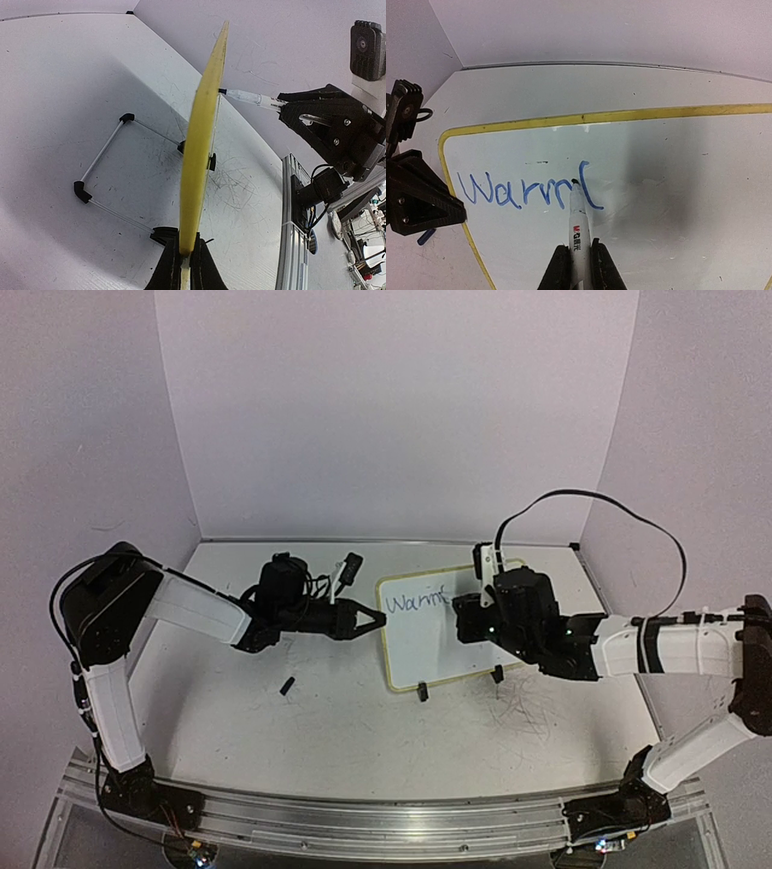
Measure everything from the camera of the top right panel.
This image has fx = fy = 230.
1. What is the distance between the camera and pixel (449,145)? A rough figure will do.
6 inches or so.
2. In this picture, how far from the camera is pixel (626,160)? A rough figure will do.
5 inches from the camera.
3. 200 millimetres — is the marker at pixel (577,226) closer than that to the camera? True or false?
True.
